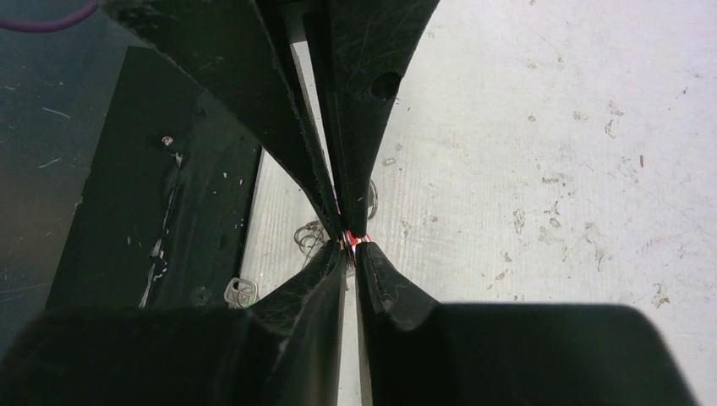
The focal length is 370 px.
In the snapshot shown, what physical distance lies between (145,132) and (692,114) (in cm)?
51.3

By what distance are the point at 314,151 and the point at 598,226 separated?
311 millimetres

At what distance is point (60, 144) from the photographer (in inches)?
11.95

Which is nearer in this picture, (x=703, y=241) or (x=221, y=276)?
(x=221, y=276)

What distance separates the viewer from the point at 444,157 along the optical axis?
326 mm

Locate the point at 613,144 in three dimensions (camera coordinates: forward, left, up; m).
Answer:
(0.342, -0.242, 0.055)

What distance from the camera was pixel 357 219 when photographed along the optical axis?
139mm

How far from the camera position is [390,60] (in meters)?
0.082

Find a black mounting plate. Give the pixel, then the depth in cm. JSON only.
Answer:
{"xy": [128, 187], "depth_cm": 29.8}

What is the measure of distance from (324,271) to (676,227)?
36.8 centimetres

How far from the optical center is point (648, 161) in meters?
0.340

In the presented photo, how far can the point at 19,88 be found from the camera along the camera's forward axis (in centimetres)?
31.3

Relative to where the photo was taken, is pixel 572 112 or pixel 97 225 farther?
pixel 572 112

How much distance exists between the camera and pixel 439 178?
1.050 ft

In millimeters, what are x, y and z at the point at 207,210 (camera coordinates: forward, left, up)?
(298, 121, -6)

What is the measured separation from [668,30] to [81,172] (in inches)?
22.93

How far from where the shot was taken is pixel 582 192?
0.327 meters

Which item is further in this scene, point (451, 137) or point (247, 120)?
point (451, 137)
